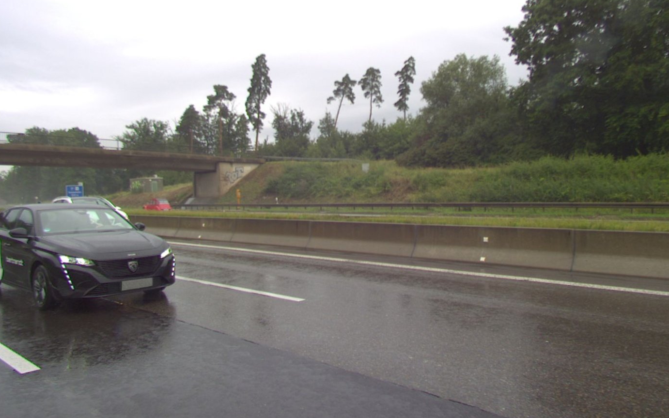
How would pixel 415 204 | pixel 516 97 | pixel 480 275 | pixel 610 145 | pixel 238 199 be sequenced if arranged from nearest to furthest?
1. pixel 480 275
2. pixel 415 204
3. pixel 610 145
4. pixel 516 97
5. pixel 238 199

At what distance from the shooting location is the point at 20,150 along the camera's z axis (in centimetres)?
4381

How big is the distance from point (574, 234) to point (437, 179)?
3302 centimetres

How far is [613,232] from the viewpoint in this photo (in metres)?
8.72

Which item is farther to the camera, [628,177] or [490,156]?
[490,156]

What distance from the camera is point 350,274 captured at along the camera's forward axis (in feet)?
41.5

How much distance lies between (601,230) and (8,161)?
4998cm

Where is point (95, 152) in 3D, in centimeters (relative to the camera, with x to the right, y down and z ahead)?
(-2390, -553, 4851)

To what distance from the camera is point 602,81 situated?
37.3 meters

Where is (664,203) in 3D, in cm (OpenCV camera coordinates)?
(2015, -33, 2929)

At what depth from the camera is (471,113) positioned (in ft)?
169

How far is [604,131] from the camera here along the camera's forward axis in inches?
1591

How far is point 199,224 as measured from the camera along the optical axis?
57.3 feet

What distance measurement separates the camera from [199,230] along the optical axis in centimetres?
1747

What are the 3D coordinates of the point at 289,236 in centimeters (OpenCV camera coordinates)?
(-132, 78, 1425)

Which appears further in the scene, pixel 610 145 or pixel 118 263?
pixel 610 145

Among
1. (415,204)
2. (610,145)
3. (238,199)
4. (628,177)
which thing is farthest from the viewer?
(238,199)

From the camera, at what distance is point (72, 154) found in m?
47.0

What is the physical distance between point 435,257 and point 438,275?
409 millimetres

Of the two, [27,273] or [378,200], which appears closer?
[27,273]

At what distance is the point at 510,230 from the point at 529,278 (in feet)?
3.34

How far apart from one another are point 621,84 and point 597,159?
22.0 ft

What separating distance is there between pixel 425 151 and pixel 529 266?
43879mm
